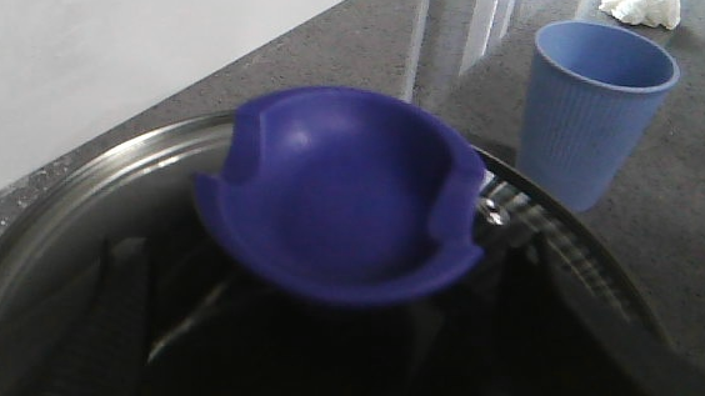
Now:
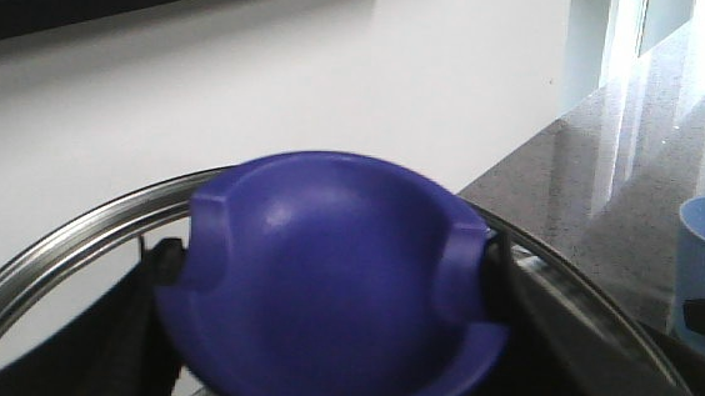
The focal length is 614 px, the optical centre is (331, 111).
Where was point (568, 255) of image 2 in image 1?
[415, 95]
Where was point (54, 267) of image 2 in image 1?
moved
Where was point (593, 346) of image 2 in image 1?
on the gripper
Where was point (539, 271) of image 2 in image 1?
on the gripper
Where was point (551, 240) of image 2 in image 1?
[400, 78]
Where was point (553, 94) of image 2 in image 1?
out of view
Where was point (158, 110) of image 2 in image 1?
out of view
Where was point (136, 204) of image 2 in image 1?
moved
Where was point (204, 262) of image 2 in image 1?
on the gripper
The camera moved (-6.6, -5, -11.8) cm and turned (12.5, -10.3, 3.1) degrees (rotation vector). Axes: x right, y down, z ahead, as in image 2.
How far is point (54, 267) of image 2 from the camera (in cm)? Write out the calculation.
Match in image 1: it moved, so can't triangulate
Depth: about 14.9 cm
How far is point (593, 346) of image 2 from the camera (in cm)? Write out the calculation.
Match in image 1: it moves with the camera, so can't triangulate
Depth: about 8.4 cm
